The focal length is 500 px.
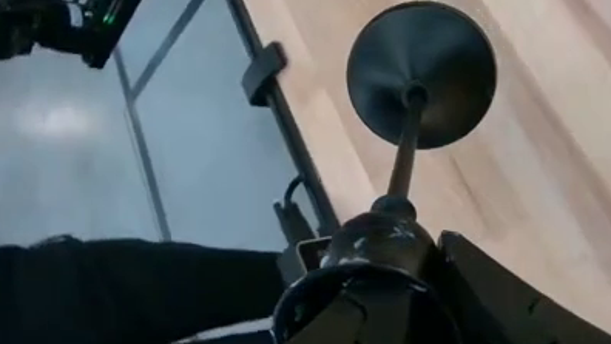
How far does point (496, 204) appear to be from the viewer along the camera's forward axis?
11.86 inches

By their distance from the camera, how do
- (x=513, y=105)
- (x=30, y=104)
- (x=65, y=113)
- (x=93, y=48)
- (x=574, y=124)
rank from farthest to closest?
(x=30, y=104) → (x=65, y=113) → (x=93, y=48) → (x=513, y=105) → (x=574, y=124)

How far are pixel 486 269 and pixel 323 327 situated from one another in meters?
0.031

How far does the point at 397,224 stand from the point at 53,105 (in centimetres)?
363.7

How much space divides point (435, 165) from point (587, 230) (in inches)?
4.19

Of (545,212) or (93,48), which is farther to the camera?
(93,48)

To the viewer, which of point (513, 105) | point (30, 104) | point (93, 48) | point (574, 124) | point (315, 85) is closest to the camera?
point (574, 124)

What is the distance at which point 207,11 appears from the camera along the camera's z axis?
211.2 cm

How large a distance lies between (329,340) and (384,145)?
31.2 cm

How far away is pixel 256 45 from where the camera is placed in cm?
47.8

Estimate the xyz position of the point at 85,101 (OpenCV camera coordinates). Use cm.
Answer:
(-123.0, -40.2, 299.8)

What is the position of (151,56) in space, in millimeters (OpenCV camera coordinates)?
(-711, -545, 2453)

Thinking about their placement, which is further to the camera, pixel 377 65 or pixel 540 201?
pixel 540 201

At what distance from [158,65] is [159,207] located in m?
0.654

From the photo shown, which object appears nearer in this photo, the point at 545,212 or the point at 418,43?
the point at 418,43

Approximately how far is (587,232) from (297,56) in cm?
27.7

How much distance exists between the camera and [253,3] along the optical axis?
1.588 ft

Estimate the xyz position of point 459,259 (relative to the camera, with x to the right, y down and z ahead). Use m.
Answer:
(0.027, 0.015, 0.084)

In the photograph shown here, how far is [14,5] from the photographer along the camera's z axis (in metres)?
0.634

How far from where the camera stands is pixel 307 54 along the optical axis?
1.408ft

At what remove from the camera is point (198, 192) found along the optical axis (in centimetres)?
213.1

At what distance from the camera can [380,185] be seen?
14.54 inches

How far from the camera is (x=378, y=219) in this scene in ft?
0.319
